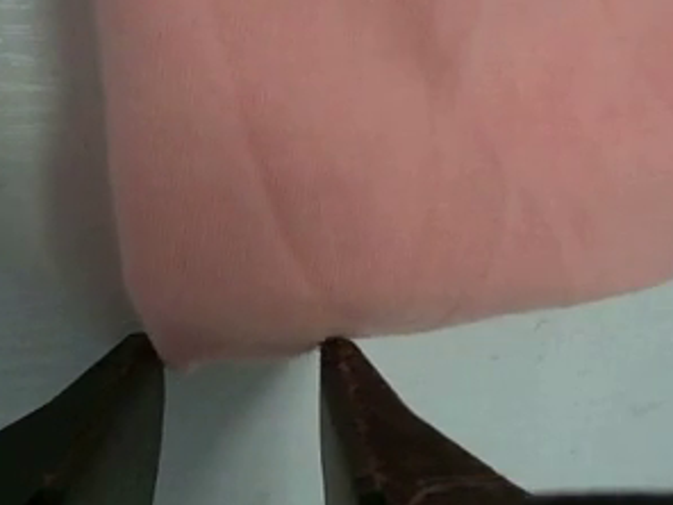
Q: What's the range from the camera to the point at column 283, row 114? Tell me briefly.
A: 5.3 inches, roughly.
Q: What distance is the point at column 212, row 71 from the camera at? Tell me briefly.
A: I'd say 5.0 inches.
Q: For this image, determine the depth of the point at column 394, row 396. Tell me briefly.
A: The depth is 4.5 inches.
